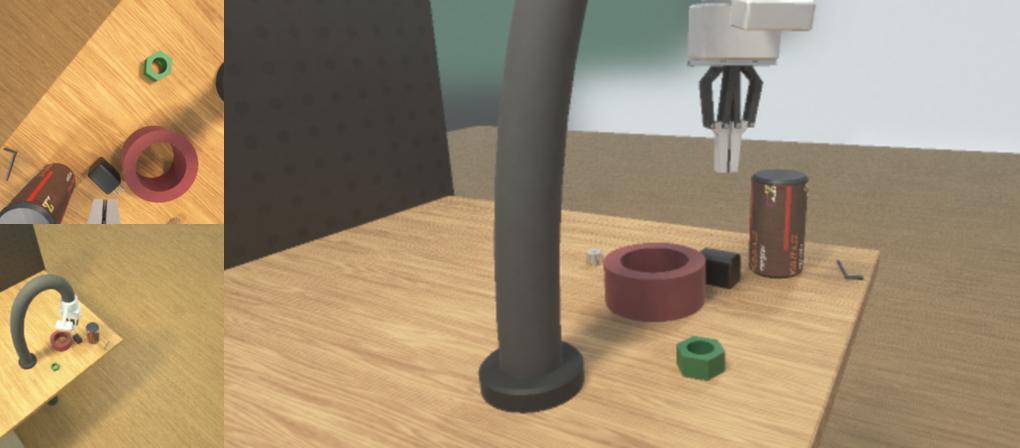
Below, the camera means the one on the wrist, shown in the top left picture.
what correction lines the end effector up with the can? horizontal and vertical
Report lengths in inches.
Left: 2.8 in, down: 0.7 in.
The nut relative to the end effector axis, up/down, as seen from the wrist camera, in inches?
Up: 6.1 in.
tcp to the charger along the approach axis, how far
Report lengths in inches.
4.1 in.
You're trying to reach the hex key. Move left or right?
Left.
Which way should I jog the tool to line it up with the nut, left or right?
Right.
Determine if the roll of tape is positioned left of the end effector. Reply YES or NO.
NO.
